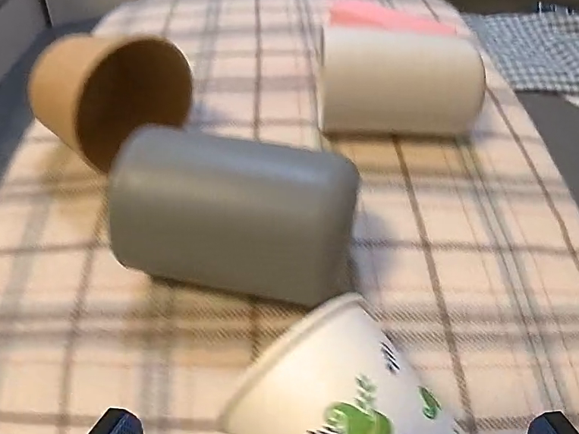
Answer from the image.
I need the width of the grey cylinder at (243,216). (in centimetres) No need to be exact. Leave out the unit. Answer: 6
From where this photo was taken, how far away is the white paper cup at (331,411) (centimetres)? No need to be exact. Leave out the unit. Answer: 13
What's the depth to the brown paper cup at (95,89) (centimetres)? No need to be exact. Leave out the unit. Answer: 28
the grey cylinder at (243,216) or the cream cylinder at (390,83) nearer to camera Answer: grey cylinder
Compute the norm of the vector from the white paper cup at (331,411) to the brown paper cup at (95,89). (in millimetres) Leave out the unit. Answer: 285
